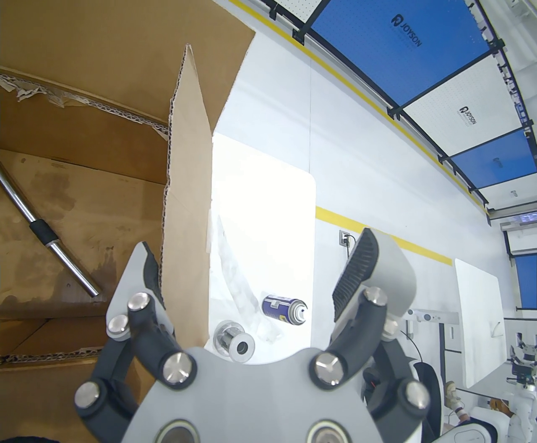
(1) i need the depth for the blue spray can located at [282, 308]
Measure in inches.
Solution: 13.9 in
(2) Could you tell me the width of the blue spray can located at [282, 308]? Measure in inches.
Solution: 1.6 in
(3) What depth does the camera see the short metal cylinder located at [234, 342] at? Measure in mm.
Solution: 316 mm
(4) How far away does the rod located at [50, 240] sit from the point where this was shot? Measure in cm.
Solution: 26.3 cm
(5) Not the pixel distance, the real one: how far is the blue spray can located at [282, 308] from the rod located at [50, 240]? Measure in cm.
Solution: 35.9 cm
